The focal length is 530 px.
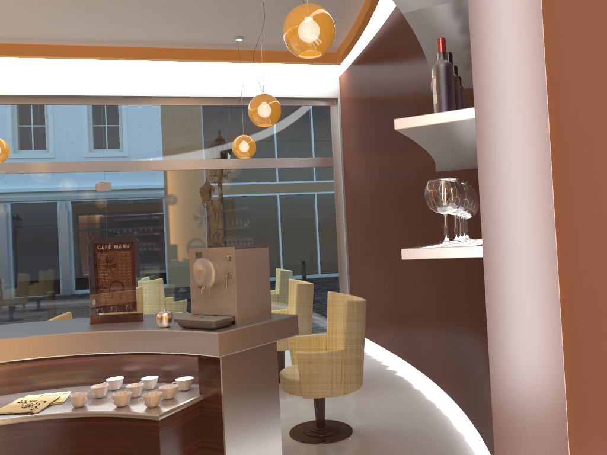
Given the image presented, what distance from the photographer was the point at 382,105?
19.6ft

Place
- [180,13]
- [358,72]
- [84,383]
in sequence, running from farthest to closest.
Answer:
[358,72], [180,13], [84,383]

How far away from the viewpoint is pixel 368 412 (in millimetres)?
4360

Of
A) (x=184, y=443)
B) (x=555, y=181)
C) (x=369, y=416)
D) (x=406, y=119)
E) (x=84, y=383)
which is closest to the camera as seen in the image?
(x=406, y=119)

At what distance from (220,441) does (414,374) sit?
11.9ft

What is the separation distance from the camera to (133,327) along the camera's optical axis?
2353 mm

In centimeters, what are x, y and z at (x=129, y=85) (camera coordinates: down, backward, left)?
(-191, -705, 233)

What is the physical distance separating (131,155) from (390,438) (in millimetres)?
5109

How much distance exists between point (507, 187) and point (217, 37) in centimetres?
565

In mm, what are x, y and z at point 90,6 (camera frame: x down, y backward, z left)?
(-2309, -5497, 2222)

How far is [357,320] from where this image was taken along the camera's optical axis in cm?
373

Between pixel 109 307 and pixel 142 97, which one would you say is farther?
pixel 142 97

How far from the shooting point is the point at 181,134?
726cm

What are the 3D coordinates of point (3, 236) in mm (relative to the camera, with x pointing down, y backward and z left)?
(110, -6746, 3853)

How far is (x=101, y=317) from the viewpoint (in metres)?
2.56

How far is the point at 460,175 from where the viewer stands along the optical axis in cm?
368

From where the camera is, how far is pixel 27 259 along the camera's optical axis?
6.80 meters

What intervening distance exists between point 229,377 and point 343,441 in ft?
6.18

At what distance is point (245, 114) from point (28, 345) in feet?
18.4

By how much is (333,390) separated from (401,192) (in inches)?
99.2

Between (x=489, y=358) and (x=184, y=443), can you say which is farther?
(x=184, y=443)

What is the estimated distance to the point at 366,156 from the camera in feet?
21.8

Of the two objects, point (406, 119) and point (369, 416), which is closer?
point (406, 119)
